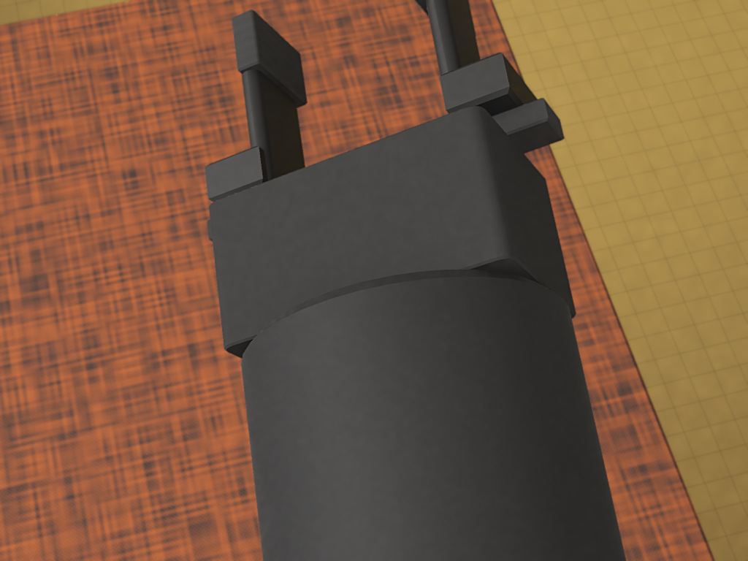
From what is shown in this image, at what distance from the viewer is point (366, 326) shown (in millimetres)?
244

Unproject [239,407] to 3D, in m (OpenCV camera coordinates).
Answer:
(-0.059, 0.056, 0.549)

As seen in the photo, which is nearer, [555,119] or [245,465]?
[555,119]

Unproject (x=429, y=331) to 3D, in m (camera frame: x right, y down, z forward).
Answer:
(0.011, 0.010, 0.242)

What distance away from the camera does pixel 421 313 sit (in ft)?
0.799

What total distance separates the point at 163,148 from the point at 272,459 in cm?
38.5

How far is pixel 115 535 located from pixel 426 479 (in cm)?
32.0

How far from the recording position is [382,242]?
0.864 feet

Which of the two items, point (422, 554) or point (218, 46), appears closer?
point (422, 554)

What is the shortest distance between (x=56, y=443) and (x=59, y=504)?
27 mm

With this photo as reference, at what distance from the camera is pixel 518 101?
27.9 cm

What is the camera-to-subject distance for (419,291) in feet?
0.805

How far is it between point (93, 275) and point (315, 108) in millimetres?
139

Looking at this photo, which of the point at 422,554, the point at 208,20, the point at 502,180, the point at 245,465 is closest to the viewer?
the point at 422,554

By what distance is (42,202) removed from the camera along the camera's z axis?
0.597m

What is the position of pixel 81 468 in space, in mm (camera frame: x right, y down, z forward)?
(-125, 80, 534)

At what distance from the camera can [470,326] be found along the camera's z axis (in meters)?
0.244

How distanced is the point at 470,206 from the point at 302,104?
0.285 feet

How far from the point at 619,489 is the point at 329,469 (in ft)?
1.053

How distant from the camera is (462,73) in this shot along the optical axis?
28.0 cm

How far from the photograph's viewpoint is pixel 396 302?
9.63 inches

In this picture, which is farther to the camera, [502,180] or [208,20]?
[208,20]

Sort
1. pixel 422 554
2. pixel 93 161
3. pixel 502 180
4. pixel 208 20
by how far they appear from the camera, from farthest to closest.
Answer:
pixel 208 20, pixel 93 161, pixel 502 180, pixel 422 554
